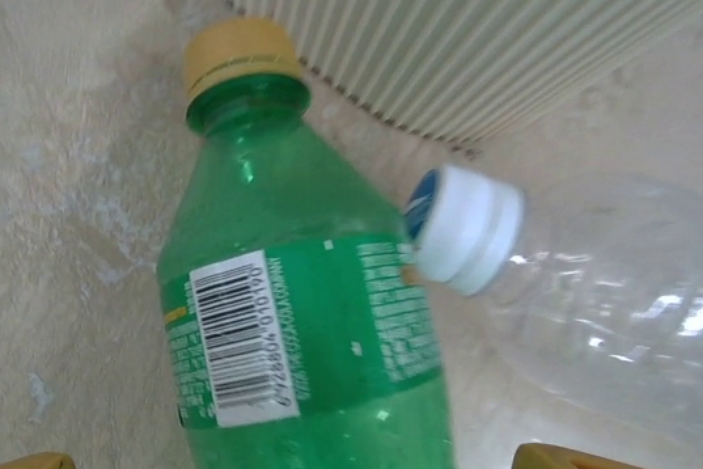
**Question:** Report the depth value at the white cap at (464, 215).
**Answer:** roughly 12.4 cm

**Question:** how wide the white cap at (464, 215) is?
**Answer:** roughly 2.8 cm

**Question:** Compute the depth of the bottle at (312, 398) in camera coordinates.
**Answer:** roughly 9.2 cm

